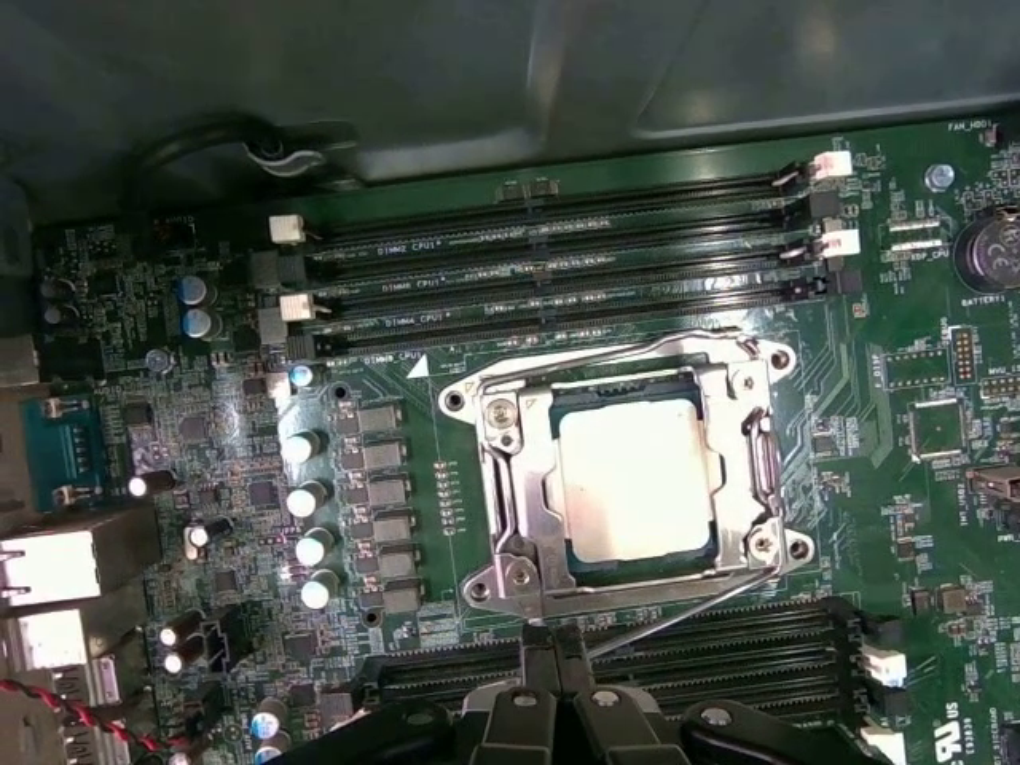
| closed silvery cpu cover position in the image | <751, 469> |
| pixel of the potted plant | not found |
